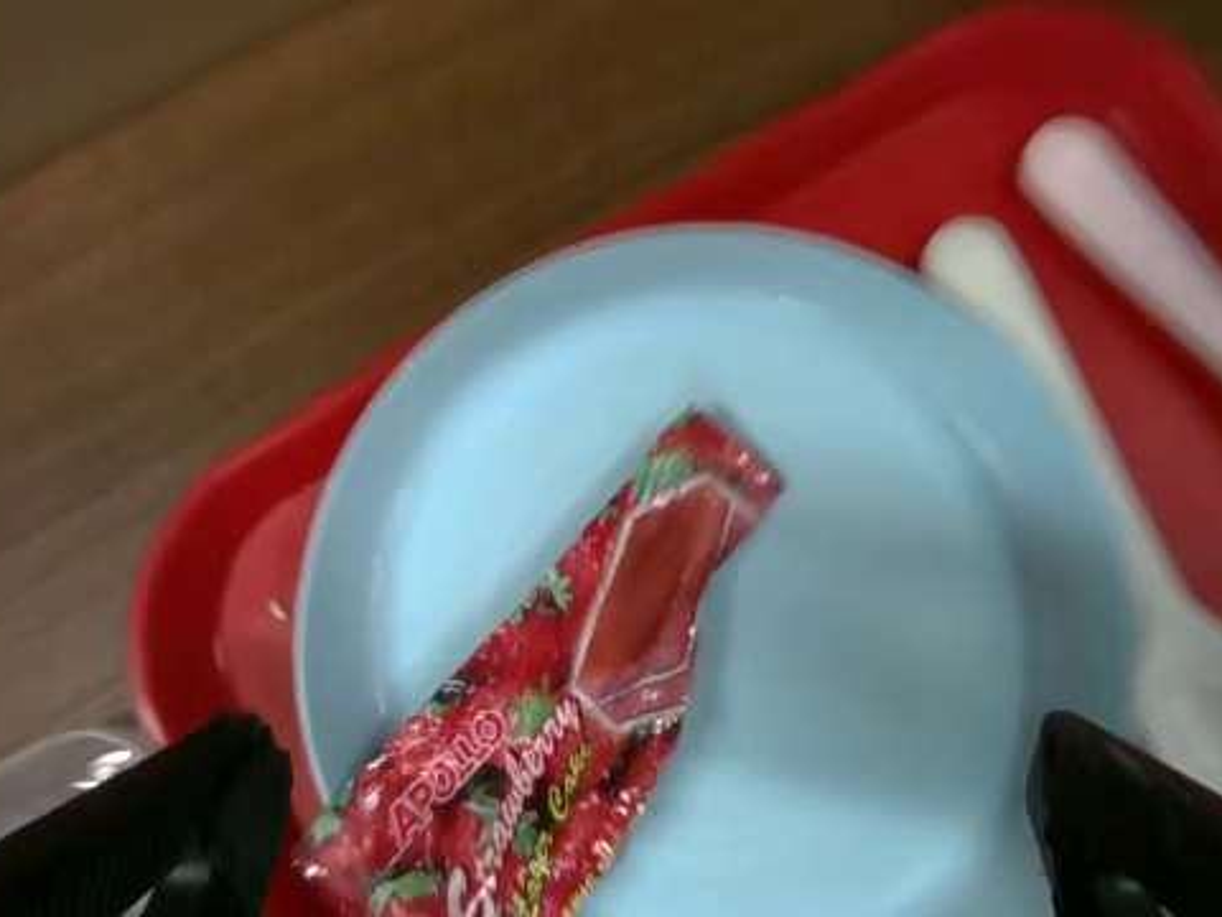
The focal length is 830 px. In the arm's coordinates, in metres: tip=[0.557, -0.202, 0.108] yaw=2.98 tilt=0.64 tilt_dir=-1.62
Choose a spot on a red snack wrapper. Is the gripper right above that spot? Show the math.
Red snack wrapper: pixel (584, 668)
Spot straight below the gripper: (683, 683)
Error right in the image: about -0.022 m
Error up in the image: about 0.003 m
Image right, in the arm's axes = (cos(yaw), sin(yaw)) = (cos(2.98), sin(2.98)) = (-0.987, 0.161)
Image up, in the arm's axes = (-sin(yaw), cos(yaw)) = (-0.161, -0.987)
Move = error right * image right + error up * image up = -0.022 * (-0.987, 0.161) + 0.003 * (-0.161, -0.987) = (0.021, -0.007) m
New position = tip + move = (0.557, -0.202) + (0.021, -0.007) = (0.578, -0.209) m
Length of the move = sqrt(0.021^2 + (-0.007)^2) = 0.022 m
Lined up (within 0.02 m)? 0.022 >= 0.02, so no
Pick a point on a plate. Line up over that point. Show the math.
Plate: pixel (887, 587)
Spot straight below the gripper: (683, 683)
Error right in the image: about 0.048 m
Error up in the image: about 0.022 m
Image right, in the arm's axes = (cos(yaw), sin(yaw)) = (cos(2.98), sin(2.98)) = (-0.987, 0.161)
Image up, in the arm's axes = (-sin(yaw), cos(yaw)) = (-0.161, -0.987)
Move = error right * image right + error up * image up = 0.048 * (-0.987, 0.161) + 0.022 * (-0.161, -0.987) = (-0.051, -0.014) m
New position = tip + move = (0.557, -0.202) + (-0.051, -0.014) = (0.506, -0.216) m
Length of the move = sqrt((-0.051)^2 + (-0.014)^2) = 0.053 m
Lined up to begin with (within 0.02 m)? 0.053 >= 0.02, so no
